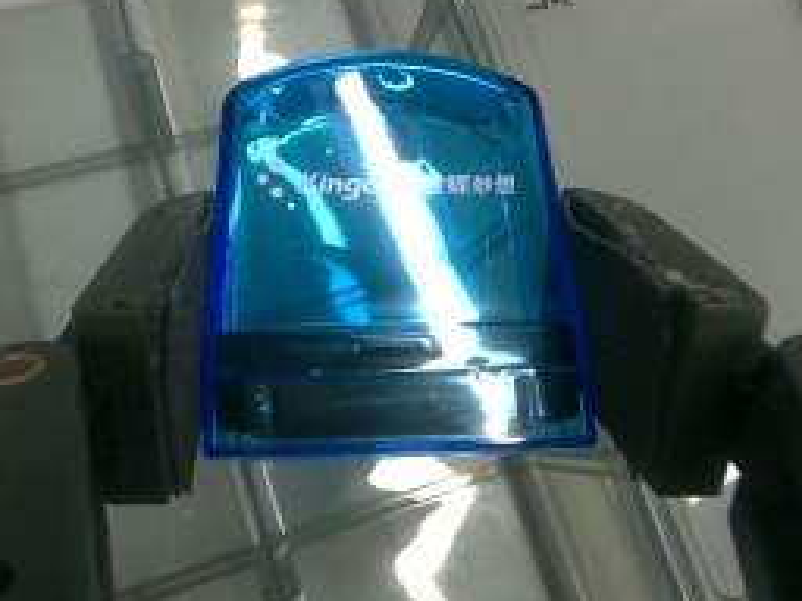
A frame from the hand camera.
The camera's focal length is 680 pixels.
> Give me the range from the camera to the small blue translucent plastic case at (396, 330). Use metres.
approximately 0.090 m
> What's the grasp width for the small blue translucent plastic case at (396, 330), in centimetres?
approximately 4.9 cm
